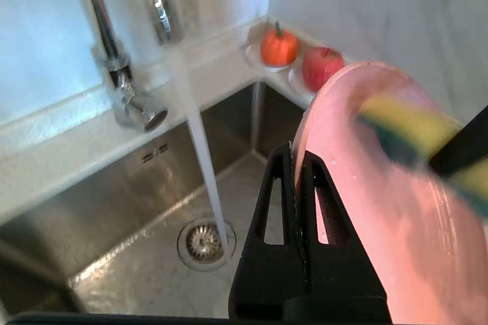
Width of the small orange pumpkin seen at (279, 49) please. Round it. 7 cm
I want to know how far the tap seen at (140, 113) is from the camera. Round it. 40 cm
